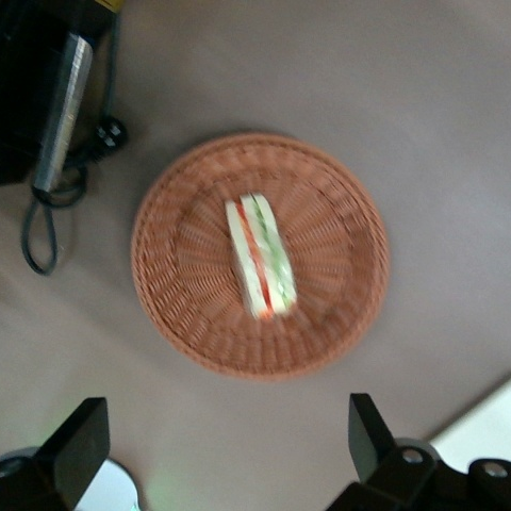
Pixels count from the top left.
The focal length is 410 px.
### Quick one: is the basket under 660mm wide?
Yes

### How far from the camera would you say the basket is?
It's roughly 496mm from the lens.

